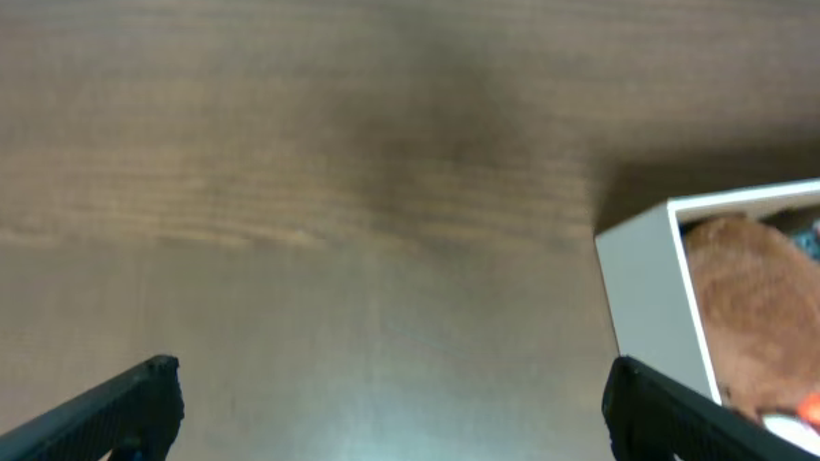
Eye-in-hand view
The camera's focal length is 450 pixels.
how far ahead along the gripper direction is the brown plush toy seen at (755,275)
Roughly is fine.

13 centimetres

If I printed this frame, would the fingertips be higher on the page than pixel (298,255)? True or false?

false

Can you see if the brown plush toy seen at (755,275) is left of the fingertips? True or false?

false

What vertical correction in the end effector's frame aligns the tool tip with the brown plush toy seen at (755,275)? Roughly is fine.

5 centimetres down

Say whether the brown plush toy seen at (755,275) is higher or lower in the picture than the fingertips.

higher

